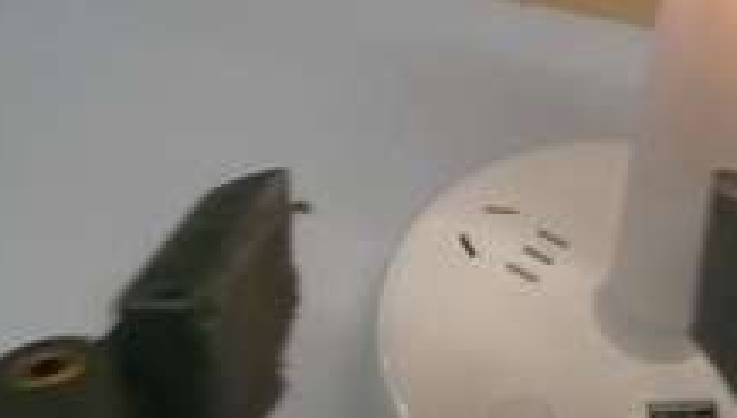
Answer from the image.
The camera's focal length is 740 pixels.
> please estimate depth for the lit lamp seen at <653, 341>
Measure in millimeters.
140 millimeters
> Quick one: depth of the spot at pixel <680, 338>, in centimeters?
14.0 centimeters
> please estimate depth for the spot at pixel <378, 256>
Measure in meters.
0.207 meters
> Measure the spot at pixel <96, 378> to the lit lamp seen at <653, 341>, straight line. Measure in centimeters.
10.8 centimeters
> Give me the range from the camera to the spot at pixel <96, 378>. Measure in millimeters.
69 millimeters
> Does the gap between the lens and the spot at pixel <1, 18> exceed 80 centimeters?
no
